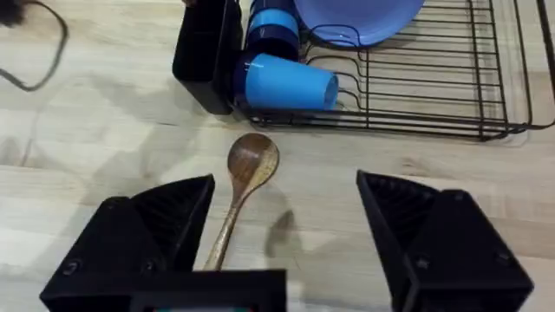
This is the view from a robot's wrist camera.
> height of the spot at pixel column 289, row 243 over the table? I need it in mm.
0
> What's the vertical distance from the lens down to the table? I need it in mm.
441
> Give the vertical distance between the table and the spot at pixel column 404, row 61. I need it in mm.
0
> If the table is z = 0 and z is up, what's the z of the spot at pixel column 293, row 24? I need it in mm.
78
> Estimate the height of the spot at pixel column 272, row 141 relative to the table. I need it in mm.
16
